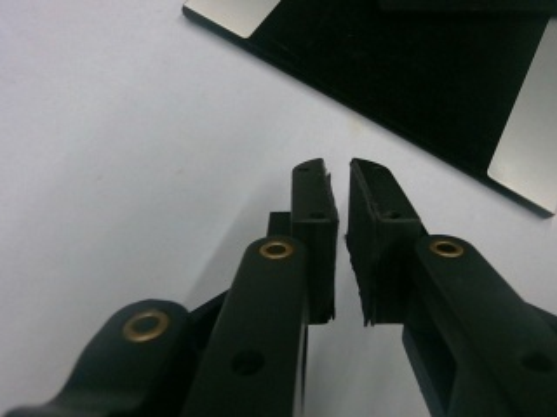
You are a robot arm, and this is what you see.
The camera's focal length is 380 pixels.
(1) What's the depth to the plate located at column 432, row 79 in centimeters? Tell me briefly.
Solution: Around 15.3 centimeters.
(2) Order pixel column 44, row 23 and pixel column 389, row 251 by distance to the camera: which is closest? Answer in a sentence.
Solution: I'd say pixel column 389, row 251.
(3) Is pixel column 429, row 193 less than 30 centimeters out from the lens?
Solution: Yep.
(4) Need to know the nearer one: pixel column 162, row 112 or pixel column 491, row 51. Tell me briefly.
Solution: Looks like pixel column 162, row 112.
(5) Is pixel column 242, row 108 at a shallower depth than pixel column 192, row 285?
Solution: Nope.
